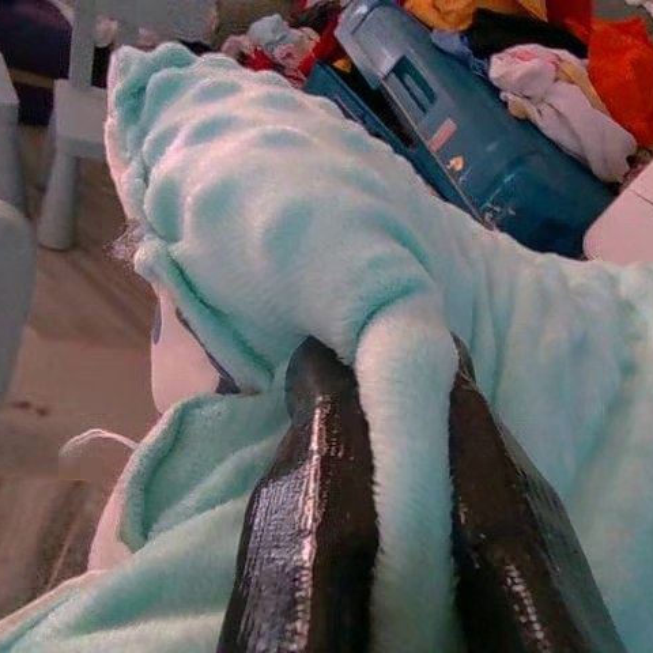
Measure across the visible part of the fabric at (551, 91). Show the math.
Physical size ≈ 24.1 cm
Endpoints: (500, 53), (633, 152)
Size in pixels = sqrt((633 - 500)^2 + (152 - 53)^2) = 166 px
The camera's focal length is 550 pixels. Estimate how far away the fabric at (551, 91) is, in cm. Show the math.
Depth = focal length * physical size / size in pixels = 550 * 24.1 / 166 = 79.8 cm
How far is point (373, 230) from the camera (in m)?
0.088
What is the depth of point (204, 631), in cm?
7.3
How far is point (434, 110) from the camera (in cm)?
79.5
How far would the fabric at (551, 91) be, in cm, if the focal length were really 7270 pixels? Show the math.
Depth = focal length * physical size / size in pixels = 7270 * 24.1 / 166 = 1055.5 cm
